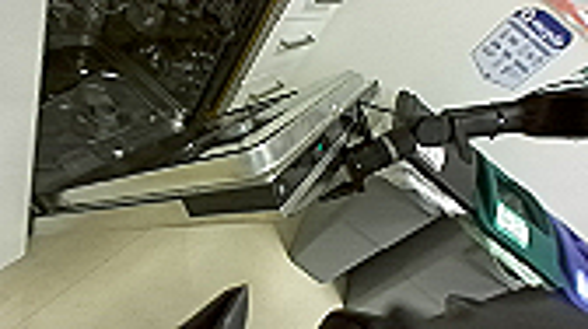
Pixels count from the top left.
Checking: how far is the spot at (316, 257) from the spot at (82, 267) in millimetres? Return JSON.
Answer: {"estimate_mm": 788}
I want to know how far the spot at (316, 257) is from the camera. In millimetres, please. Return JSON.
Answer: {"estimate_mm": 1269}
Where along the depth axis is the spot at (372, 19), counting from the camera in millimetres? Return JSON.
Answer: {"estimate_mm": 1288}
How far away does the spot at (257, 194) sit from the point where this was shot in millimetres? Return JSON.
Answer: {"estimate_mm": 413}
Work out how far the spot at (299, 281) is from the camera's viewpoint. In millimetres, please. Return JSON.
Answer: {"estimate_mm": 1275}
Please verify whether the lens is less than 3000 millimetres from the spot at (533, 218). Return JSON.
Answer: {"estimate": true}
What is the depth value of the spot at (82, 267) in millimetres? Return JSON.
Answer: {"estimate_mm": 905}
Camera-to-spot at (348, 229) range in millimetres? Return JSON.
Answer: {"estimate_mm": 1160}
